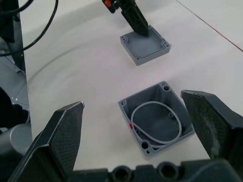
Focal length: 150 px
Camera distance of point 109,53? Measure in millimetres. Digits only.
293
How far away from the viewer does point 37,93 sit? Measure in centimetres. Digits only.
25.5
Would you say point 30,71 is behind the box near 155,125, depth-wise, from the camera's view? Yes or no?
Yes
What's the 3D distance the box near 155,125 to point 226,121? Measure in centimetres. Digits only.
14.5
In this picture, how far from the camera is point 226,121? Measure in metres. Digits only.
0.061
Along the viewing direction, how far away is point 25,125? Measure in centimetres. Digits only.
34.6
